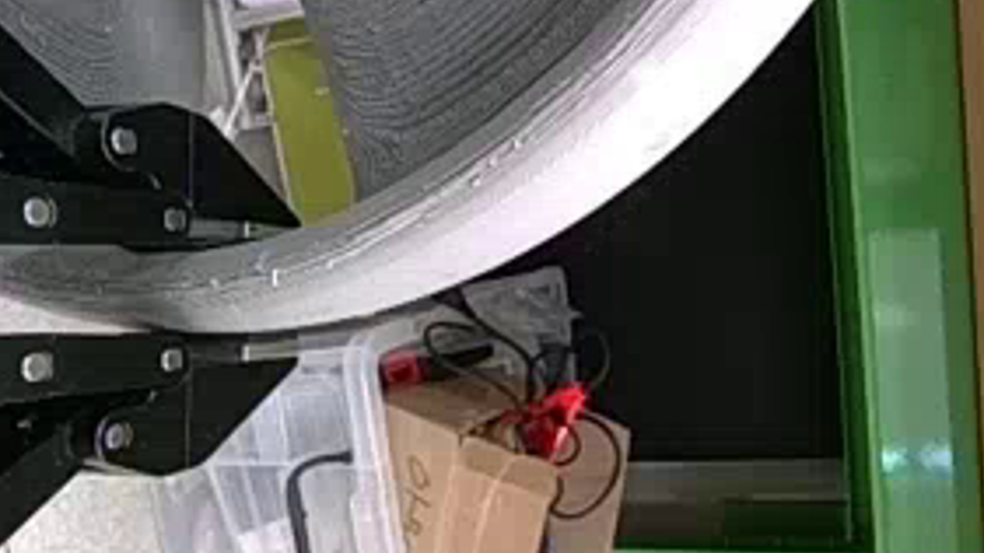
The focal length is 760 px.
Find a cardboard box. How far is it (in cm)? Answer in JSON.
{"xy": [477, 491], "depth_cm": 72.1}
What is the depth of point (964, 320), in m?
0.417
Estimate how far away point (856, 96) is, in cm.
42.2
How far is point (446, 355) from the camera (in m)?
0.838
